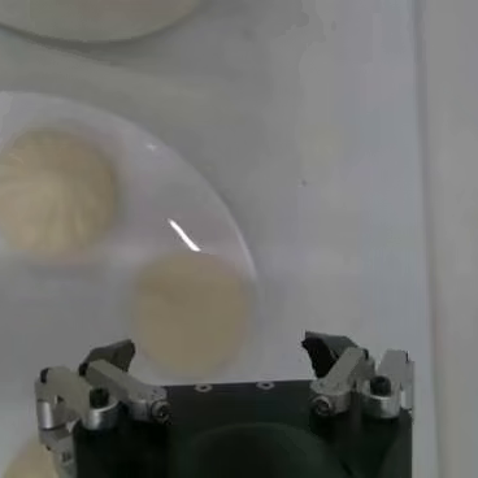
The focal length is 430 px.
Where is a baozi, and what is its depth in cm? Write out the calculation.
Location: (52, 194)
Edges: (32, 252), (72, 133)
Apparent size = √((72 - 32)² + (252 - 133)²) = 126 px
True size ≈ 8.4 cm
Depth = focal length × true size / apparent size = 430 × 8.4 / 126 = 28.7 cm
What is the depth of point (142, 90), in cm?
33.7
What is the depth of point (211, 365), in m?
0.318
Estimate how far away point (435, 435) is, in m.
0.411
